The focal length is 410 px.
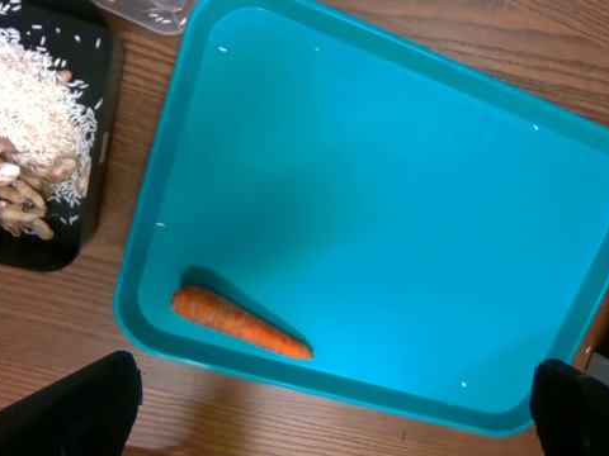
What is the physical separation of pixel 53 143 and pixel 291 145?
0.173 metres

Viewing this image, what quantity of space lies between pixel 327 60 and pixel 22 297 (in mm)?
309

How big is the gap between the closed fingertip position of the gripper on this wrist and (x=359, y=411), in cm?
33.3

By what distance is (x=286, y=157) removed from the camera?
330 millimetres

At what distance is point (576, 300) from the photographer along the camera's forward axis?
1.230ft

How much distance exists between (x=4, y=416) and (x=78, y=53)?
12.08 inches

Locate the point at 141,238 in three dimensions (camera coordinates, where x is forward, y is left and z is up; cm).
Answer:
(33.2, 12.6, -0.8)

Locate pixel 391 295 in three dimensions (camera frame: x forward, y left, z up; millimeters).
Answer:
(364, -78, -61)

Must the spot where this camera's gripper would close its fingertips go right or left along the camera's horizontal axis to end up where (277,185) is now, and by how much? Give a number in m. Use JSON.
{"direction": "left", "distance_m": 0.028}

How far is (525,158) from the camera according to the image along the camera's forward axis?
13.42 inches

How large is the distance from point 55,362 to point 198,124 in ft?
0.776

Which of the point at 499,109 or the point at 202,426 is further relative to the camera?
the point at 202,426

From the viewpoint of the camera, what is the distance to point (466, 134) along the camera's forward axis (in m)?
0.333

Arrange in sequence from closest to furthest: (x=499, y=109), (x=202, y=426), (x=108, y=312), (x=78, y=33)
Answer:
(x=78, y=33)
(x=499, y=109)
(x=108, y=312)
(x=202, y=426)

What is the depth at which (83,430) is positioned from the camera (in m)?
0.079

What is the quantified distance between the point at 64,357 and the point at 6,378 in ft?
0.163

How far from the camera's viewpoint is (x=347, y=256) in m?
0.353

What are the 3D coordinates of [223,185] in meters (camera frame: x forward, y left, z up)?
(0.332, 0.063, 0.034)

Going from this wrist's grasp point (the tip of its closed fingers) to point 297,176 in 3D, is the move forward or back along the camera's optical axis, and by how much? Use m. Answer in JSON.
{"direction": "forward", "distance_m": 0.239}

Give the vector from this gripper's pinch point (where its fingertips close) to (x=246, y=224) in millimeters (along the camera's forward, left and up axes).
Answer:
(246, 53, 37)

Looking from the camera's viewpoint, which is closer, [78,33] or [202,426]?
[78,33]

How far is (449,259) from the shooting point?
35.9cm

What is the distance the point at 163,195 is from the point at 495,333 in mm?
323

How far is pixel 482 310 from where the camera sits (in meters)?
0.373

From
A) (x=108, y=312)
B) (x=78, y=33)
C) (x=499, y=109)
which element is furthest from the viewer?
(x=108, y=312)

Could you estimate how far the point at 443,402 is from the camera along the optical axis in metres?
0.394
